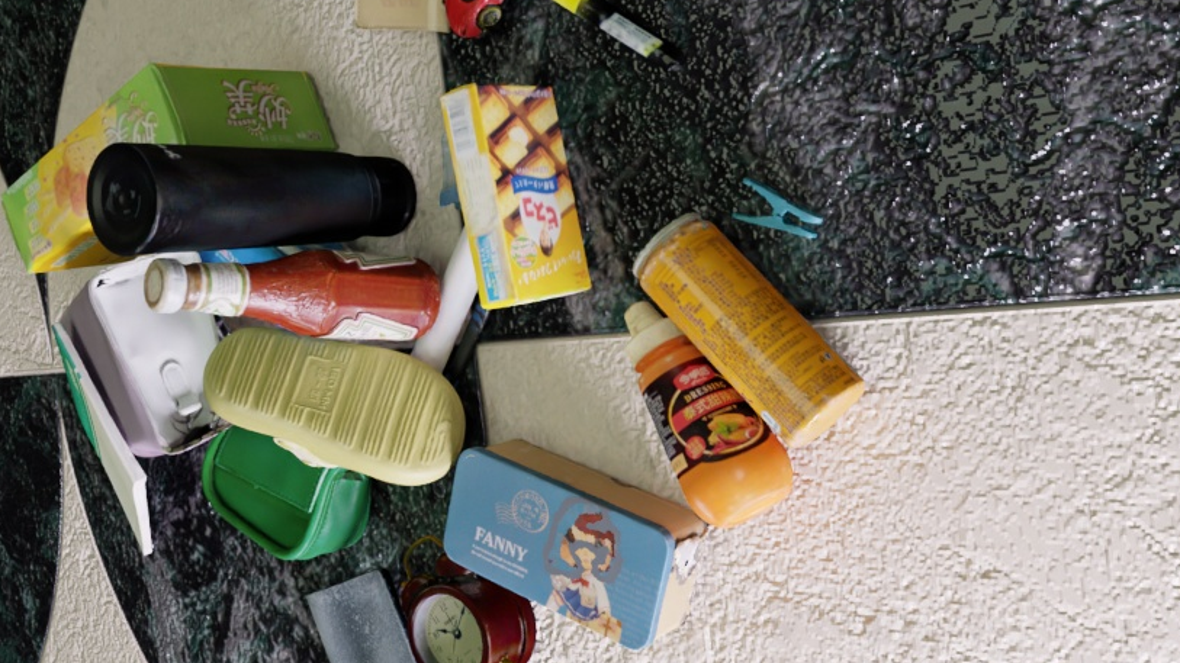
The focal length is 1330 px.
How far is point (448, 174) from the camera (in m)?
0.914
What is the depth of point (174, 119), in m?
0.970
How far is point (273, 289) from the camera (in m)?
0.848
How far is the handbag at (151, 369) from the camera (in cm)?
103.7
